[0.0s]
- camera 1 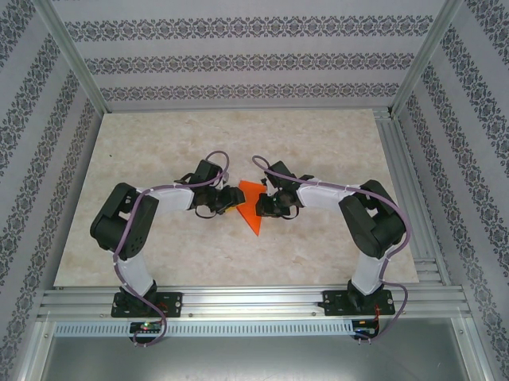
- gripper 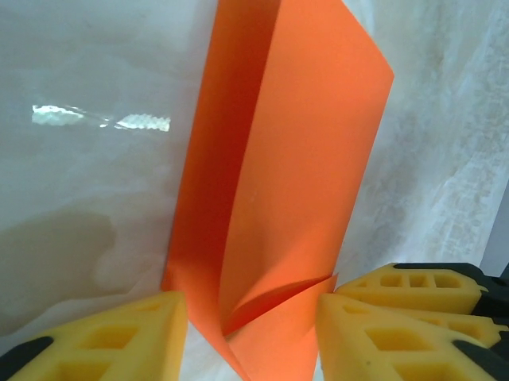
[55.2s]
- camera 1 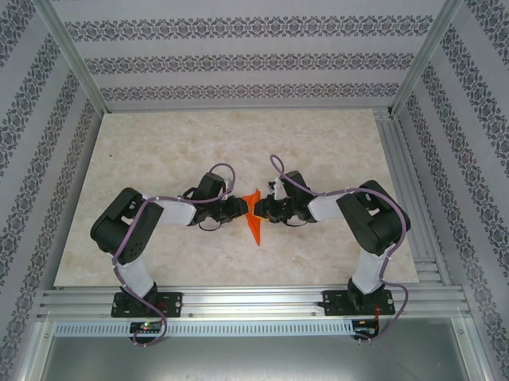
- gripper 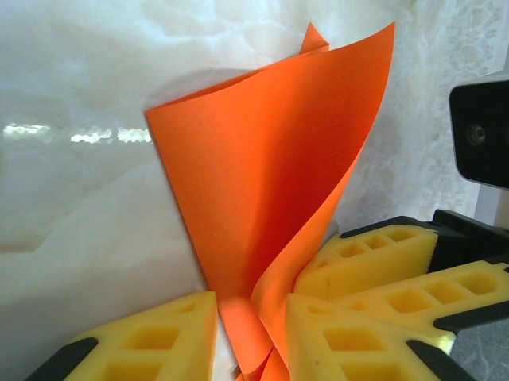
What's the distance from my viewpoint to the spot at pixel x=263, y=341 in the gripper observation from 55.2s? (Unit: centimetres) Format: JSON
{"answer_cm": 11.5}
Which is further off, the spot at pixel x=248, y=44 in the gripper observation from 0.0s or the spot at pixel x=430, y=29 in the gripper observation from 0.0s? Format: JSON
{"answer": "spot at pixel x=430, y=29 in the gripper observation from 0.0s"}
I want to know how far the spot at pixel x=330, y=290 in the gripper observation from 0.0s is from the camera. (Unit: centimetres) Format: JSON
{"answer_cm": 14.0}
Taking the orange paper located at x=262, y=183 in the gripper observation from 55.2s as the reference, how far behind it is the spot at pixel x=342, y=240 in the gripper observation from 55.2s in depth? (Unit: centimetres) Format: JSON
{"answer_cm": 3.4}
